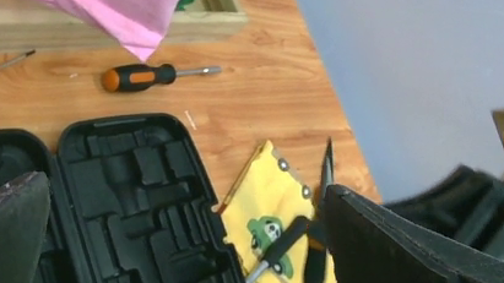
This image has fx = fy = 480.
1. Suppose a robot drags the black-handled screwdriver @ (128, 77) a little to the right. Relative to the image, is that away from the centre or toward the centre?
[A] toward the centre
[B] away from the centre
A
2. Is there more horizontal room between the black-handled screwdriver @ (128, 77) and the right edge of the photo than between it and the left edge?
[A] no
[B] yes
B
